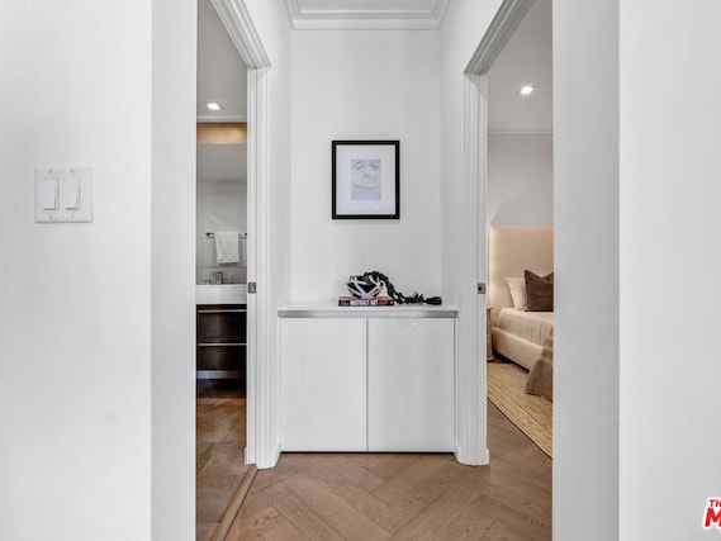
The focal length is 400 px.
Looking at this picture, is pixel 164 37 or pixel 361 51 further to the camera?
pixel 361 51

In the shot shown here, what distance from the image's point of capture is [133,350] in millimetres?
883

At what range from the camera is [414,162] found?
2783 mm

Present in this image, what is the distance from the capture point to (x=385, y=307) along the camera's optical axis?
2356 millimetres

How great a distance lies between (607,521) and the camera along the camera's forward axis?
3.04 ft

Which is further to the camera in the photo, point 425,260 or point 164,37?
point 425,260

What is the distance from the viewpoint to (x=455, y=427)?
2.30 metres

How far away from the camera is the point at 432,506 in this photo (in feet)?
5.91

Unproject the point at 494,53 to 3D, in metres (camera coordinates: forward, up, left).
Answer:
(1.98, 1.07, -0.66)

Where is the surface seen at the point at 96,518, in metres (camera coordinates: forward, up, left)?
(0.88, -0.54, 0.58)

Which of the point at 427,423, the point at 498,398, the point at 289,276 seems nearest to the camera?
the point at 427,423

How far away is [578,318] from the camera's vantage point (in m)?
1.05

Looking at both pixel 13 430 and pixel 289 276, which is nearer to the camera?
pixel 13 430

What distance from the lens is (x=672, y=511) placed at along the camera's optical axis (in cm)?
86

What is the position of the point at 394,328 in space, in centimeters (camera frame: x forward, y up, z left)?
(231, -33, -20)

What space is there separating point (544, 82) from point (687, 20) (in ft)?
10.8

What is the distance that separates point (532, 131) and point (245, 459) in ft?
14.9

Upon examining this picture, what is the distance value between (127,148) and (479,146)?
70.4 inches

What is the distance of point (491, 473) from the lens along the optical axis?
6.88ft

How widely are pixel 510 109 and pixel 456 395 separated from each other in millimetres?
3344

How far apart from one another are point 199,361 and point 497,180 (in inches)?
150

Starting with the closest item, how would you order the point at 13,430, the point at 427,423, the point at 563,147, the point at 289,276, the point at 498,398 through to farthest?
the point at 13,430
the point at 563,147
the point at 427,423
the point at 289,276
the point at 498,398

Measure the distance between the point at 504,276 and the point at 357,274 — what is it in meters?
2.66
